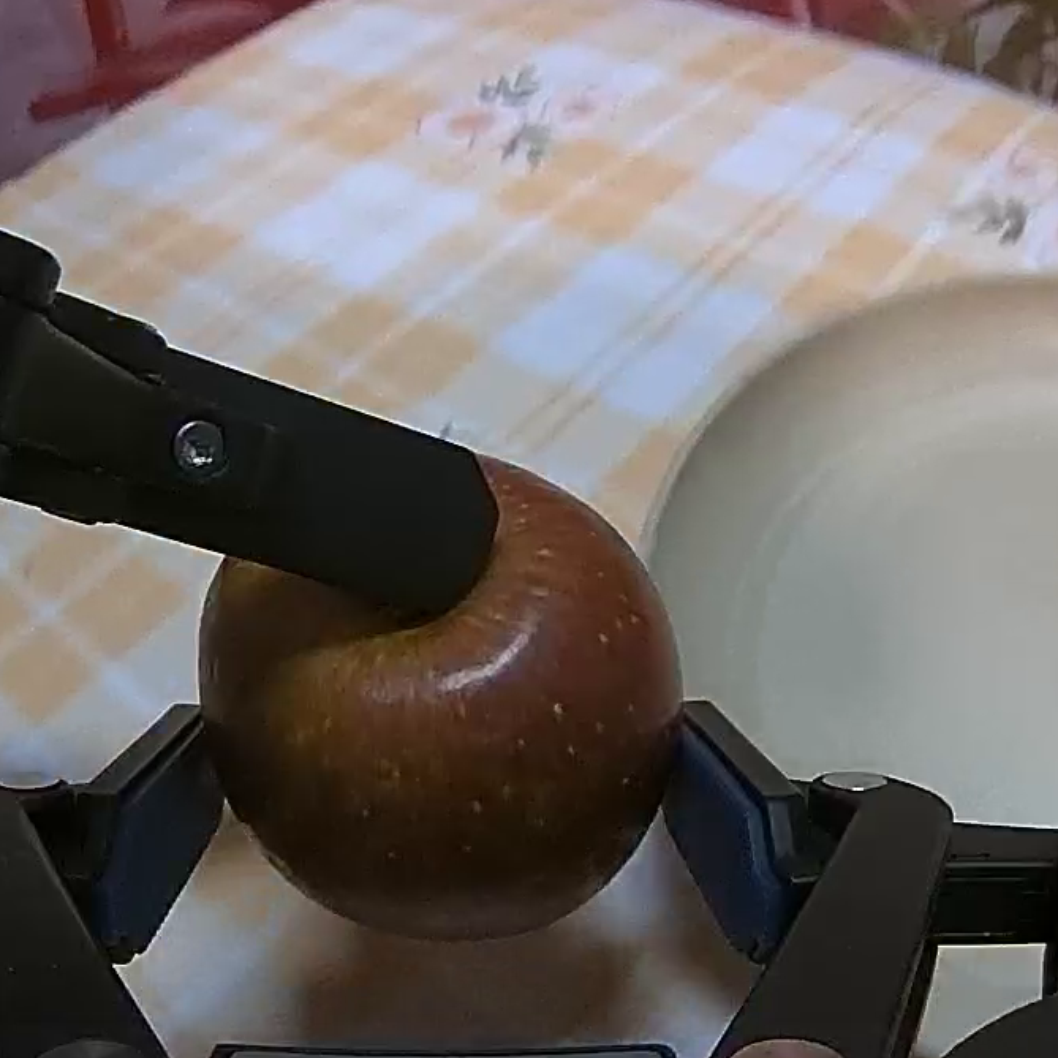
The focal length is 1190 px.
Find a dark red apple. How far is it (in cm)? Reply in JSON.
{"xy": [457, 774], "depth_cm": 11.5}
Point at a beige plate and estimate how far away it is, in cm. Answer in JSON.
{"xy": [1011, 544], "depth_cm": 23.1}
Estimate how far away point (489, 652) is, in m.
0.117
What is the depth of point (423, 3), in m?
0.506
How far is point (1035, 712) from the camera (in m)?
0.205
